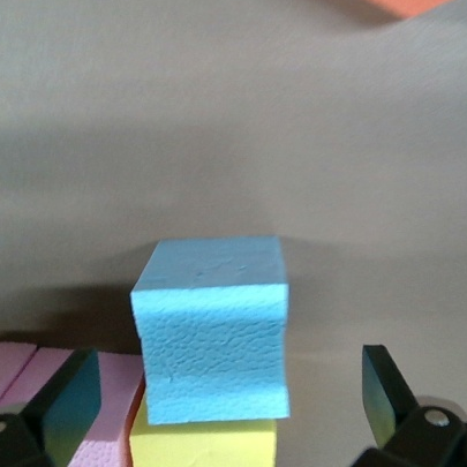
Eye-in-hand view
Actual length of the small blue foam cube, please. Use a full sentence.
Measured end to end, the small blue foam cube is approximately 3.1 in.

will need to grip the small blue foam cube, how wide is it
Use a full sentence.
The true width of the small blue foam cube is 2.2 in.

